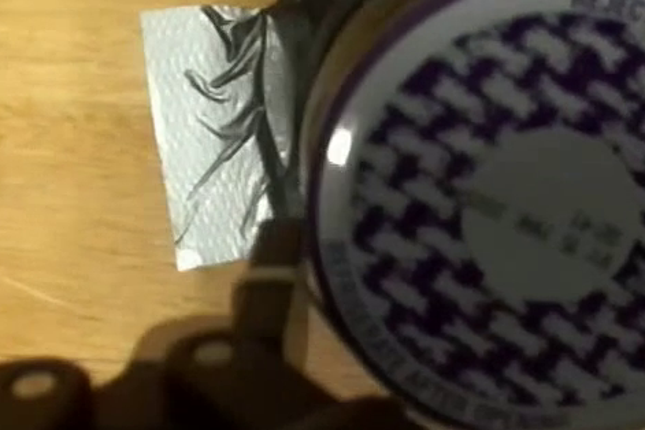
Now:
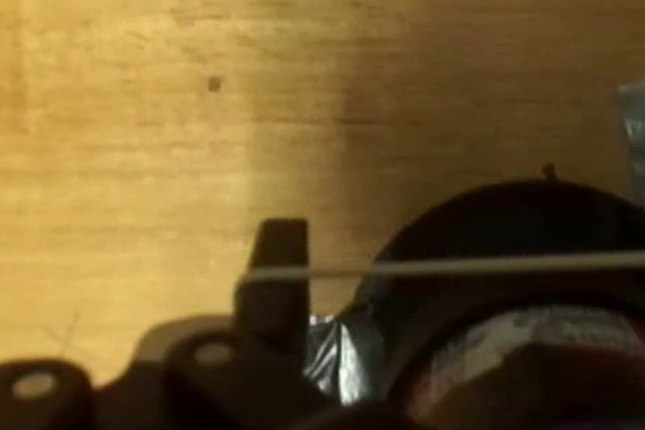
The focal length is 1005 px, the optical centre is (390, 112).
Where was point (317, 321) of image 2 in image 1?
[241, 13]
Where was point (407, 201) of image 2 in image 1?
out of view
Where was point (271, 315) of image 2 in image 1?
on the gripper
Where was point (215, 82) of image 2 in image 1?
out of view
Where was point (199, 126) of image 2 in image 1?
out of view
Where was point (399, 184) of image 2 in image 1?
out of view
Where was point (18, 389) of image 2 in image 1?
on the gripper
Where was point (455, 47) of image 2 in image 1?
out of view
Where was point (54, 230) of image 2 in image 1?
out of view
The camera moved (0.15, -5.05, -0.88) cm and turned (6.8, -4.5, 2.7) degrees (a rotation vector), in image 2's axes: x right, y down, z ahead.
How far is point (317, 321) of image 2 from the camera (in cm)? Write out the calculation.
Match in image 1: (241, 13)
Lens distortion: small
Corrected for the turn = (241, 13) rotated by (-6.8, 4.5, -2.7) degrees = (320, 138)
Disparity in y = 138 - 321 = -183 px
Pixels from centre = 138 - 112 = 26 px
Depth = (focal length · move down - pixels from centre · move ahead) / disparity = (1005 · (-5.05) - 26 · (-0.88)) / (-183) = (-5075.25 - (-22.88)) / (-183) = -5052.37 / (-183) = 27.6 cm
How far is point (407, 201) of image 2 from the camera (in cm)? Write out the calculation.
Match in image 1: out of view, so can't triangulate
Estimated depth ≈ 27.3 cm
